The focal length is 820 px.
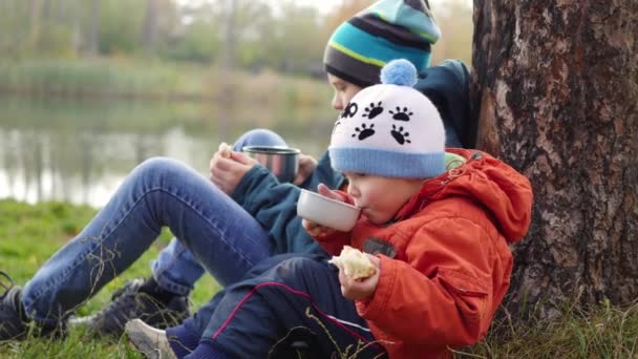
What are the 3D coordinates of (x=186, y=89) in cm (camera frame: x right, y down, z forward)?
(-382, -259, 2362)

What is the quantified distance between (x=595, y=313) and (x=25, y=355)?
5.11ft

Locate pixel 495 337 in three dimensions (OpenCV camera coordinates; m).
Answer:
(0.46, 0.41, 2.15)

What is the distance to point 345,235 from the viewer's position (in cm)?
197

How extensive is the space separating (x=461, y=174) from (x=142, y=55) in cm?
3516

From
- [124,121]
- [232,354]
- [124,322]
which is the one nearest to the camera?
[232,354]

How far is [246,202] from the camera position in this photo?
2447 millimetres

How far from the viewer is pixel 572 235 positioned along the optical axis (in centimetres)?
222

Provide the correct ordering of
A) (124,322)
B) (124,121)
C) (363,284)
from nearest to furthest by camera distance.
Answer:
(363,284) → (124,322) → (124,121)

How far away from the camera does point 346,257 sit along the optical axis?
1569 mm

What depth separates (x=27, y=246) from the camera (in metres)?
4.80

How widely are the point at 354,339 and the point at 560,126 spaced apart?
83 cm

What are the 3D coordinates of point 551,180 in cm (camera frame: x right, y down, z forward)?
(63, 0, 222)

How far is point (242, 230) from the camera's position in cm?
233

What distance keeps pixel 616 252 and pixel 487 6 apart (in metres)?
0.77

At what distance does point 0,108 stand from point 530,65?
14.6 meters

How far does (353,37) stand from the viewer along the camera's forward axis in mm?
2596

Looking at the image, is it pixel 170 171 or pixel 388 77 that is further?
pixel 170 171

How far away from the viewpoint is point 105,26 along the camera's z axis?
38469 mm

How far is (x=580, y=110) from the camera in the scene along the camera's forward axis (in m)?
2.20

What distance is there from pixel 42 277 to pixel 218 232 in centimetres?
57

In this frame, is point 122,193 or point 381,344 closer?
point 381,344
